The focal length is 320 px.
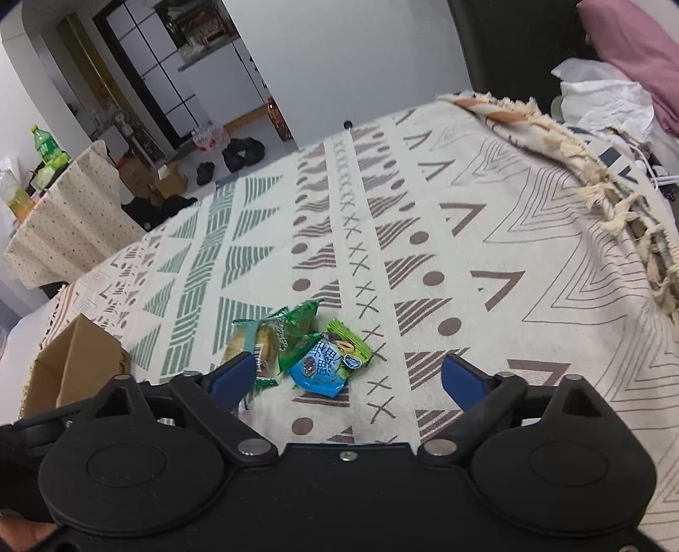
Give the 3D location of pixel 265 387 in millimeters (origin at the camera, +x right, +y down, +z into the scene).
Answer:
(-70, 92, 252)

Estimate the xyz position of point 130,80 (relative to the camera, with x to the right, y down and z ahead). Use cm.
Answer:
(-219.5, -200.4, 214.1)

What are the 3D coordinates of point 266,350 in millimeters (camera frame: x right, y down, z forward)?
(-69, 60, 259)

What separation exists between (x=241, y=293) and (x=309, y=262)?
0.283ft

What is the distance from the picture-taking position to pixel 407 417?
198 millimetres

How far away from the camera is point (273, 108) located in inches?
63.07

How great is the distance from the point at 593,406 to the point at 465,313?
0.17 m

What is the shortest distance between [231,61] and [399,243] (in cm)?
256.1

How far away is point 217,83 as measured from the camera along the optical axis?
2.07m

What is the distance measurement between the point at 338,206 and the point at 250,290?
0.457 ft

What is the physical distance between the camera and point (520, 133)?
10.66 inches

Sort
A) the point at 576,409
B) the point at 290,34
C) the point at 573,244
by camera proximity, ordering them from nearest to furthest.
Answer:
the point at 576,409 < the point at 573,244 < the point at 290,34

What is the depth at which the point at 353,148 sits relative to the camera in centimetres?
43.6

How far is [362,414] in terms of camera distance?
21.1 centimetres

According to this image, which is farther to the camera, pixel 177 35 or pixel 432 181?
pixel 177 35

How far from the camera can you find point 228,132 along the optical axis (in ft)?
7.73

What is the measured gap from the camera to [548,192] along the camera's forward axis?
0.23m

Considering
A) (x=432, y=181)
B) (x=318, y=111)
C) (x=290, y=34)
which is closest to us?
(x=432, y=181)

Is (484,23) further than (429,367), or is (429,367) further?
(484,23)

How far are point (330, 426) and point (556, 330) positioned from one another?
0.580 ft

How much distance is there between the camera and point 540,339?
188mm

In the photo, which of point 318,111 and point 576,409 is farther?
point 318,111

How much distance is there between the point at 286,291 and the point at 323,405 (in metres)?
0.13
